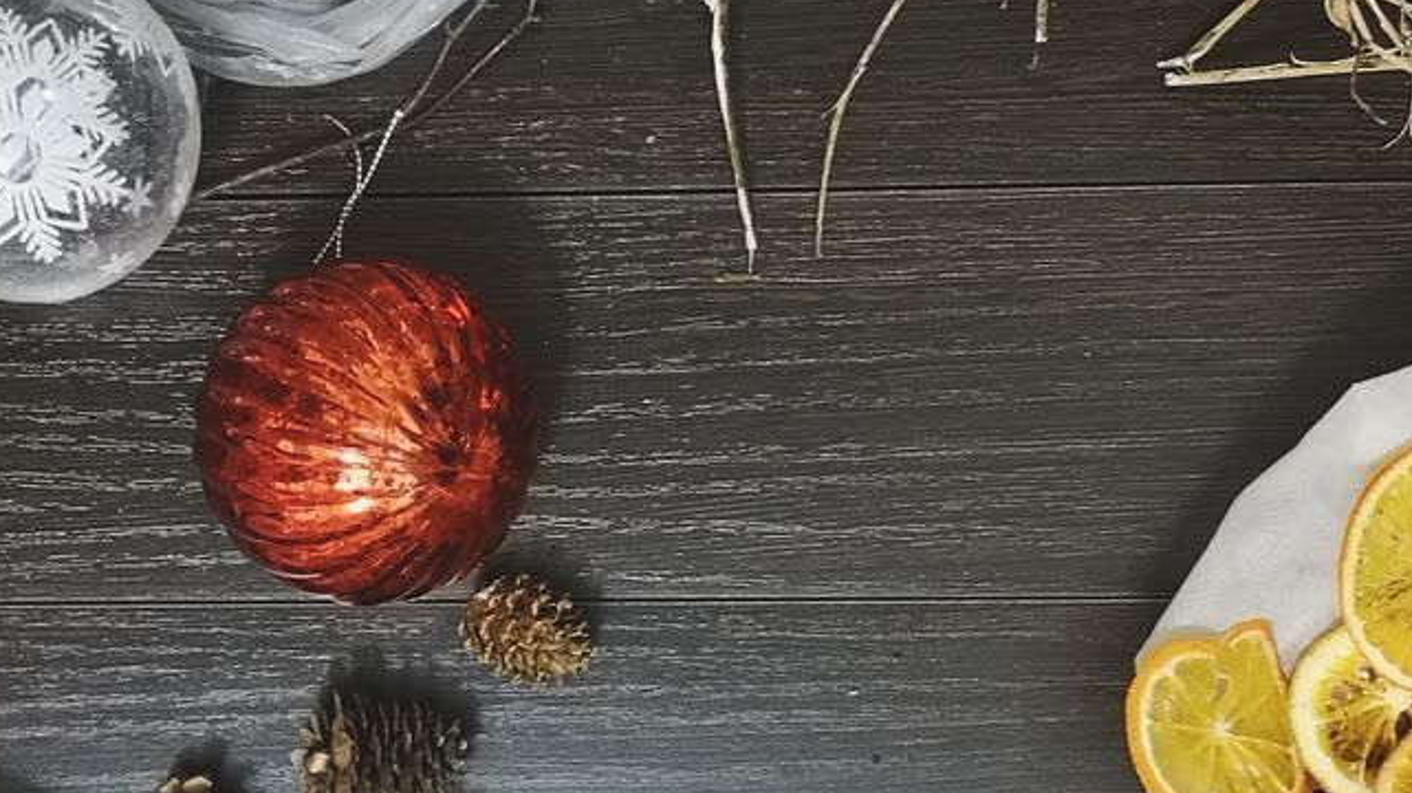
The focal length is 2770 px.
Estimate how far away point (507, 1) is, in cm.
68.6
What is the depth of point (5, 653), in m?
0.699
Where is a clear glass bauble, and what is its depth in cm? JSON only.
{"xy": [25, 124], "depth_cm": 62.2}
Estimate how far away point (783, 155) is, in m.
0.687
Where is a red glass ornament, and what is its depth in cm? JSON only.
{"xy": [364, 432], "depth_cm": 61.1}
